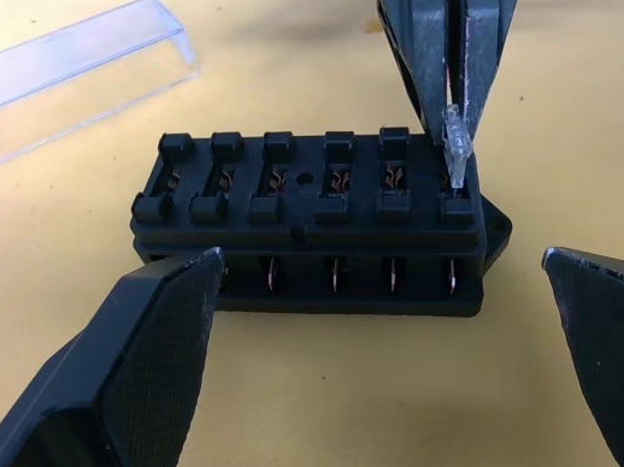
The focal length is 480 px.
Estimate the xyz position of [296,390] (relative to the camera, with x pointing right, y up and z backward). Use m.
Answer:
(-0.004, -0.039, -0.119)

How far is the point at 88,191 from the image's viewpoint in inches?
6.77

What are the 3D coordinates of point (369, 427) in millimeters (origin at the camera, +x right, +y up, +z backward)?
(13, -46, -111)

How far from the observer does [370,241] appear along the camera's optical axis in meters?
0.114

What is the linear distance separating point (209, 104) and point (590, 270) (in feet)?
0.515

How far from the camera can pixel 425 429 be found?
109 millimetres

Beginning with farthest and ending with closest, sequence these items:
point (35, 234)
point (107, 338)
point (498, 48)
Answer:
1. point (35, 234)
2. point (498, 48)
3. point (107, 338)

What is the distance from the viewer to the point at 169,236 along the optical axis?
4.81 inches

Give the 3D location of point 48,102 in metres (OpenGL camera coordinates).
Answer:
(-0.112, 0.056, -0.208)

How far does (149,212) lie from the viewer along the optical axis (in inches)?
4.71

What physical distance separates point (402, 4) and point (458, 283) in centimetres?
6.8

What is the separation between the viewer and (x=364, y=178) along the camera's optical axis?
12.2 cm

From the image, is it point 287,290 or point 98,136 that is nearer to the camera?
point 287,290

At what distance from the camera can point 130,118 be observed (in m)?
0.195

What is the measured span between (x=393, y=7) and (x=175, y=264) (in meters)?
0.074

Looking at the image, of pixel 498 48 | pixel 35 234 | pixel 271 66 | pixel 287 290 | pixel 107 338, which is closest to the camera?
pixel 107 338

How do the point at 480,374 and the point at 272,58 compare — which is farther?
the point at 272,58

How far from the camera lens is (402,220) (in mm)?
110

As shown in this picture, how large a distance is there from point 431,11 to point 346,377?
0.089 metres

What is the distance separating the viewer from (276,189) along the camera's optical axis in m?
0.127

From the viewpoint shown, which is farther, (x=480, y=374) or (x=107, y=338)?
(x=480, y=374)

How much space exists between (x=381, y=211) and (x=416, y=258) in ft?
0.055
